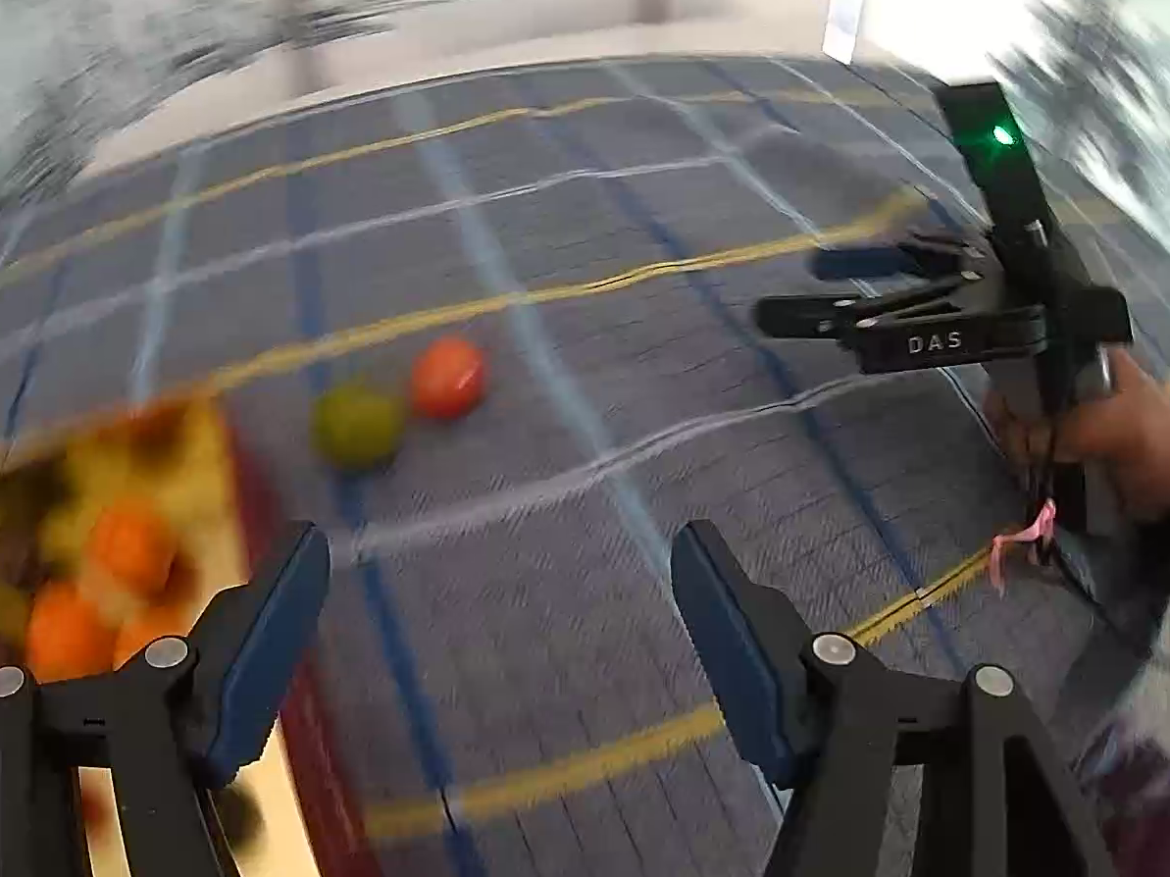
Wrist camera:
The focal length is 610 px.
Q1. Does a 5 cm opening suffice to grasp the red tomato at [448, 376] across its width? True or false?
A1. True.

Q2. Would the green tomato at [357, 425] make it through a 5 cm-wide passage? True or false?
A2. True.

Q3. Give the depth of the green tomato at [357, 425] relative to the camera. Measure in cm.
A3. 23.5 cm.

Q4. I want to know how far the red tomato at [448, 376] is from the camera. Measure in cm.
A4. 25.4 cm.

